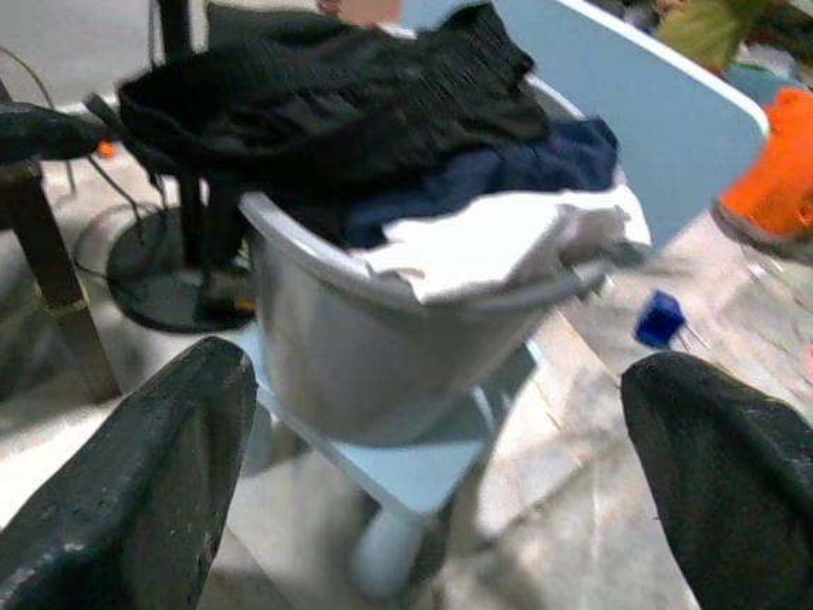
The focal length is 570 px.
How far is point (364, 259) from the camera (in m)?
0.342
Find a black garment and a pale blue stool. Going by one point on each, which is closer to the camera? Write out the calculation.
Black garment: at (321, 105), depth ≈ 35.6 cm
Pale blue stool: at (411, 479), depth ≈ 59.1 cm
Comparison: 35.6 < 59.1
Answer: black garment
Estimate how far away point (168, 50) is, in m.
0.719
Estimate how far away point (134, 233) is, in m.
1.006
